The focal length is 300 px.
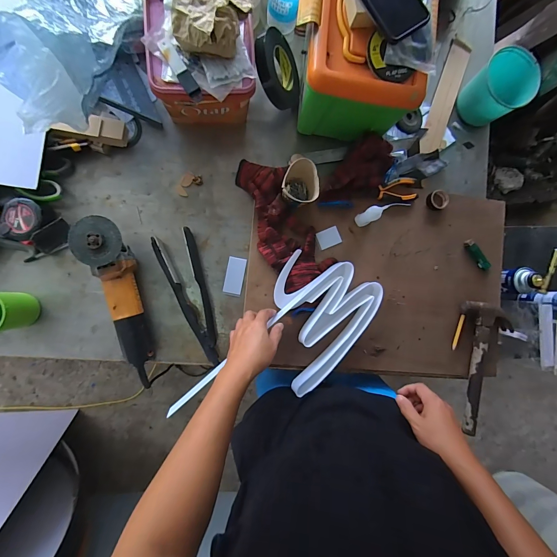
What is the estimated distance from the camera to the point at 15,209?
1.820ft

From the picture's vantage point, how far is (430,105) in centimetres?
71.3

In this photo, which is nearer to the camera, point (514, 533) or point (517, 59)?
point (514, 533)

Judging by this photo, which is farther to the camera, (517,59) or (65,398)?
(65,398)

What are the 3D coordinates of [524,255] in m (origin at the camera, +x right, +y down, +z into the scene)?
(0.766, -0.073, 0.929)

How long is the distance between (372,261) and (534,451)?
5.581 feet

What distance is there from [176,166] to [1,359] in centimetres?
117.1

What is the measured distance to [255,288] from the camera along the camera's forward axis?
0.631 m

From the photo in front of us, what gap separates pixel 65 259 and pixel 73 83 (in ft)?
1.058

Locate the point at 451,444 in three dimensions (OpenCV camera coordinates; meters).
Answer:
(0.263, 0.253, 0.453)

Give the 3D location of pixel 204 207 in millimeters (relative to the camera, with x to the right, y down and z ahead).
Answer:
(-158, -152, 638)

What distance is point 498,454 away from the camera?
1.568 metres

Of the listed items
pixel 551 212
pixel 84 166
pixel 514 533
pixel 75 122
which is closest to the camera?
pixel 514 533

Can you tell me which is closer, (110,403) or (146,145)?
(146,145)

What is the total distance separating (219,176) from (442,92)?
0.574 m

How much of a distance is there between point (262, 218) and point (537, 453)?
195.9 centimetres

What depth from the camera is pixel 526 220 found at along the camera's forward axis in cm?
148.3

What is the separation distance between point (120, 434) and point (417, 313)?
4.091 feet

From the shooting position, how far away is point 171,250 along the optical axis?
2.071ft

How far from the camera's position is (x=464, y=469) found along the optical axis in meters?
0.425

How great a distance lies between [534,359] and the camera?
698 mm

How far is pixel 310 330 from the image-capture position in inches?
23.66

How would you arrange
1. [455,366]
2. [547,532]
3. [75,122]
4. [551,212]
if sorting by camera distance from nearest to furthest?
1. [75,122]
2. [455,366]
3. [547,532]
4. [551,212]
